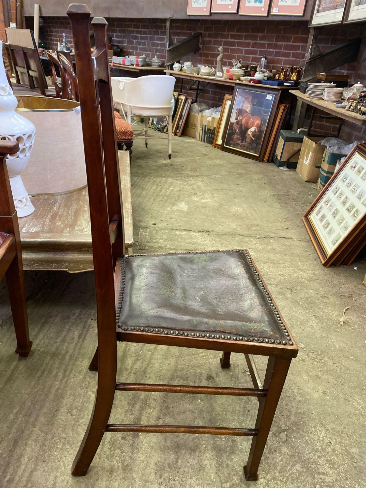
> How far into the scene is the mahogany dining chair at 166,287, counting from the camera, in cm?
128.1
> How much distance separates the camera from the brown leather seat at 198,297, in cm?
126.4
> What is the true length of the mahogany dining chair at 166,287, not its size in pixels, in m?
1.222
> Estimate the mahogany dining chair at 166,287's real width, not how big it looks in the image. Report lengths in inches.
15.7
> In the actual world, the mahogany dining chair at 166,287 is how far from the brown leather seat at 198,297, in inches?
3.4
